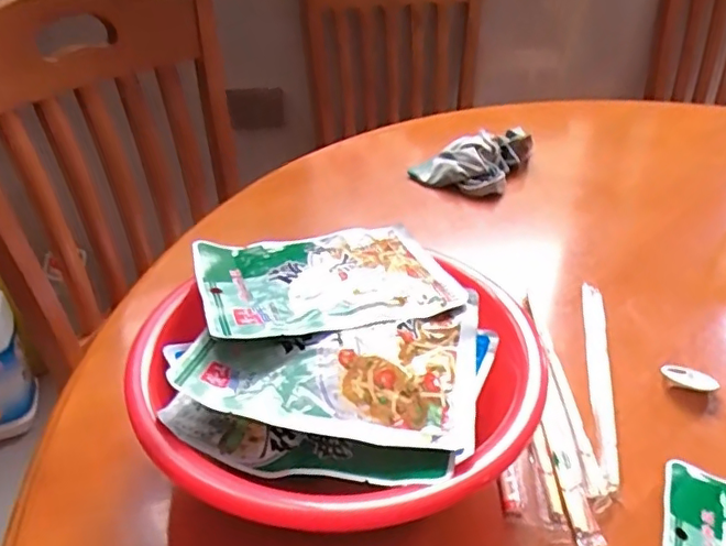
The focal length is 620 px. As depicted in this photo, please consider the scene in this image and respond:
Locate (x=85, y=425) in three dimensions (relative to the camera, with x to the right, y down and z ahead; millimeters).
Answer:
(-177, 97, 395)

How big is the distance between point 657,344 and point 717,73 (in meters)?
1.353

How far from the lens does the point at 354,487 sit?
284 millimetres

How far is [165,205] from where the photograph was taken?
3.919 feet

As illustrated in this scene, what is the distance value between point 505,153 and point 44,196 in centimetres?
58.8

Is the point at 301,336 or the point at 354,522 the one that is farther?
the point at 301,336

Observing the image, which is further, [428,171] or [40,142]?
[40,142]

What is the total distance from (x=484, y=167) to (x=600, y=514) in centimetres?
42.2

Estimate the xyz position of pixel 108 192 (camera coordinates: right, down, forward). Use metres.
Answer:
(-0.440, -0.140, 1.073)

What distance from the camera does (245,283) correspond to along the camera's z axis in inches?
15.11

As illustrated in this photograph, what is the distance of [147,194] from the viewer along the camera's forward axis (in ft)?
3.767

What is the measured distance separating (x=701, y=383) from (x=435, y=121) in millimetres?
552

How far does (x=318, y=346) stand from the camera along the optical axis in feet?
1.115

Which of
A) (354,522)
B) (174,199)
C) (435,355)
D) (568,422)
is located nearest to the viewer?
(354,522)

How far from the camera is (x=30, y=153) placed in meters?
0.753

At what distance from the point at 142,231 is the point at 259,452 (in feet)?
3.370

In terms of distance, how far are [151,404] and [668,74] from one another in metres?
1.590

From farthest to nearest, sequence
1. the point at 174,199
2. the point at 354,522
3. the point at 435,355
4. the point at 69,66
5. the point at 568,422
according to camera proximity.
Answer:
the point at 174,199
the point at 69,66
the point at 568,422
the point at 435,355
the point at 354,522

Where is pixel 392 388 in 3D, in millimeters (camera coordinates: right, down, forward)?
(15, 59, 317)

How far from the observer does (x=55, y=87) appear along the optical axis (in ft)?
2.740

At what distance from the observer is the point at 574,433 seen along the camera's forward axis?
0.393 m

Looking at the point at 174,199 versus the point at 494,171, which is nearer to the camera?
the point at 494,171

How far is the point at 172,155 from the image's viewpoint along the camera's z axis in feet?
3.446
